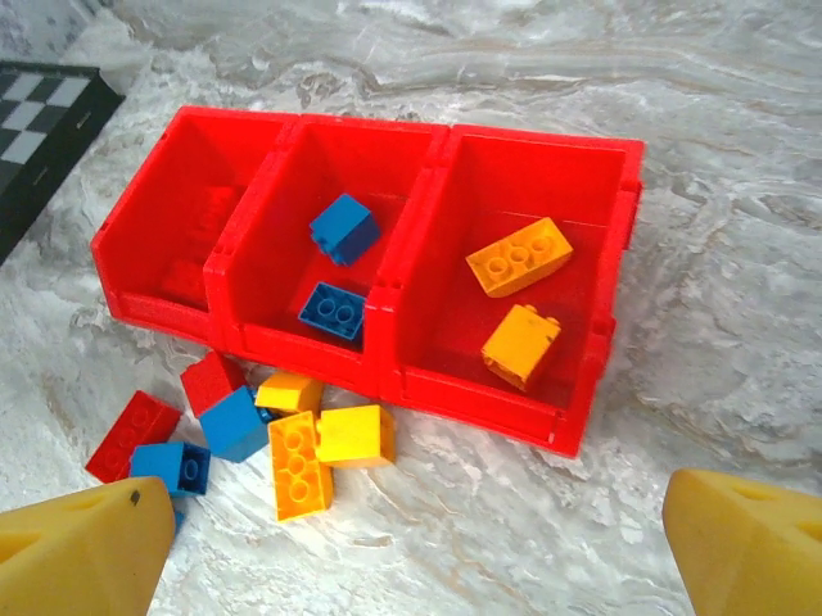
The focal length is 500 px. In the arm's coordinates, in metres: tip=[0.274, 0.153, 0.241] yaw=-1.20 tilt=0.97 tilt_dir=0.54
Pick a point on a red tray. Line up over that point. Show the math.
Red tray: at (385, 372)
Spot straight below the gripper: (515, 555)
Offset right in the picture ≈ -0.062 m
Offset up in the picture ≈ 0.098 m
Picture right, in the arm's axes = (cos(yaw), sin(yaw)) = (cos(-1.20), sin(-1.20)) = (0.362, -0.932)
Picture up, in the arm's axes = (-sin(yaw), cos(yaw)) = (0.932, 0.362)
Move = offset right · picture right + offset up · picture up = -0.062 · (0.362, -0.932) + 0.098 · (0.932, 0.362) = (0.069, 0.093) m
New position = tip + move = (0.274, 0.153) + (0.069, 0.093) = (0.343, 0.246) m
Distance to move = √(0.069² + 0.093²) = 0.116 m
Lined up before moving (within 0.02 m)? 0.116 ≥ 0.02, so no
